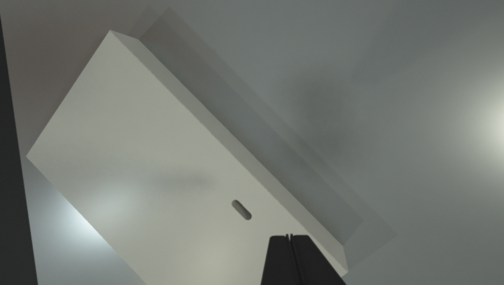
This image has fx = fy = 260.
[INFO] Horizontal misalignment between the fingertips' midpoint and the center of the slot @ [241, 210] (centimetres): 4
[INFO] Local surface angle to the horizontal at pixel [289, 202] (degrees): 90
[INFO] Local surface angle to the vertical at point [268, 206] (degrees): 90
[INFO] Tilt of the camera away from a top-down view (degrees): 16
